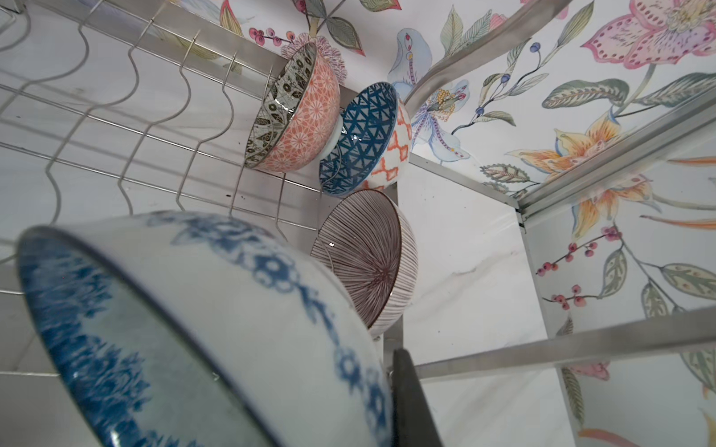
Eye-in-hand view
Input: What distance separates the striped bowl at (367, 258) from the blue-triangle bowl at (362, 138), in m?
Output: about 0.125 m
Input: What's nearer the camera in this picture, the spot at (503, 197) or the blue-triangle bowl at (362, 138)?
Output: the blue-triangle bowl at (362, 138)
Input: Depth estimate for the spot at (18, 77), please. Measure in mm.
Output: about 249 mm
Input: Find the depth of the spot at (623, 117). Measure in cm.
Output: about 40.4 cm
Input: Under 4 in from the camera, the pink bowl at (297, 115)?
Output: no
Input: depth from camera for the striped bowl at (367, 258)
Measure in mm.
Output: about 274 mm
